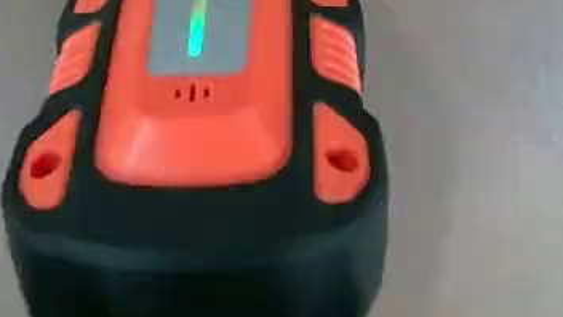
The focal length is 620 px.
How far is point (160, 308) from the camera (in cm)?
9.4
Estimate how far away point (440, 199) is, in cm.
18.2
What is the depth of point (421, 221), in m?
0.185
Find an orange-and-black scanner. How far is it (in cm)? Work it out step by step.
Pixel: (195, 188)
Edges: (15, 154), (383, 154)
Span in pixels = 383 - 15 = 368 px
Real span ≈ 6.5 cm
Depth = focal length * real span / span in pixels = 620 * 6.5 / 368 = 11.0 cm
